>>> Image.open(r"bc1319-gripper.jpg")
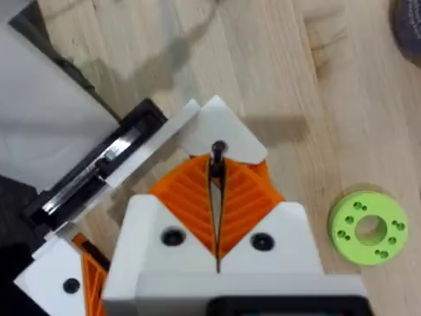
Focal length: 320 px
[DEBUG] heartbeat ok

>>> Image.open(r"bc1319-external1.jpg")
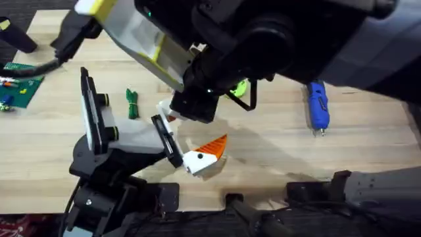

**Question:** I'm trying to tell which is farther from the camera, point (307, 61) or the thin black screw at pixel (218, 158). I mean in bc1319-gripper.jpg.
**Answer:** point (307, 61)

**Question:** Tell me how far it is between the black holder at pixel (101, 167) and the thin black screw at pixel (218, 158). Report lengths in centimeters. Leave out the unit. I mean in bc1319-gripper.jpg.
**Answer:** 6.9

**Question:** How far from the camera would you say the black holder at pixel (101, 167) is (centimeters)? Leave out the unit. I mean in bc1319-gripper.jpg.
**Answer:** 18.4

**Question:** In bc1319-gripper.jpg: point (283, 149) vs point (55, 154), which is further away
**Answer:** point (283, 149)

